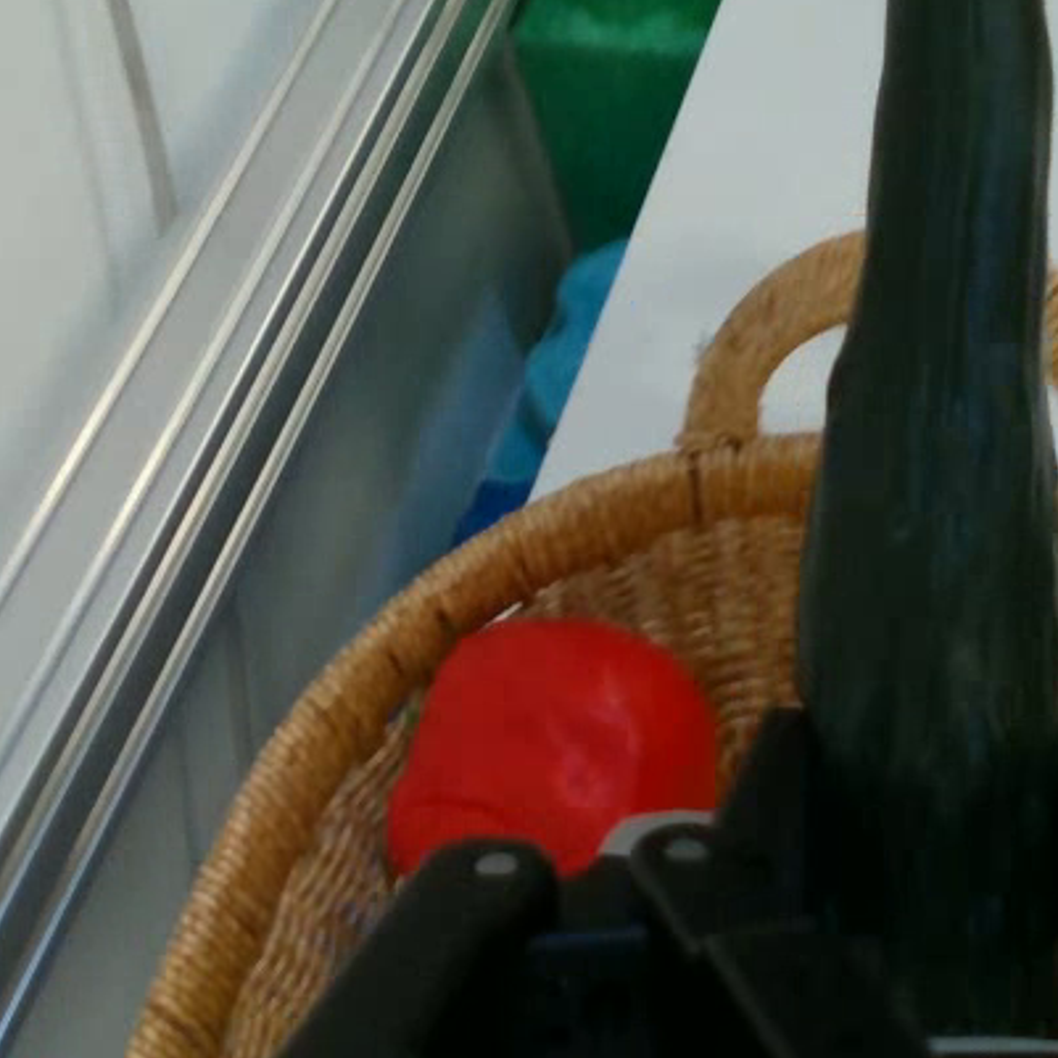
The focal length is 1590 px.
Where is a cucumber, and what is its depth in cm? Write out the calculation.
Location: (932, 645)
Edges: (821, 468), (1053, 461)
Size in pixels = sqrt((1053 - 821)^2 + (468 - 461)^2) = 232 px
Real size ≈ 2.5 cm
Depth = focal length * real size / size in pixels = 1590 * 2.5 / 232 = 17.1 cm
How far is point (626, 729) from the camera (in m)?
0.352
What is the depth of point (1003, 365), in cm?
17.2
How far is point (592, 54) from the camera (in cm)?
75.4
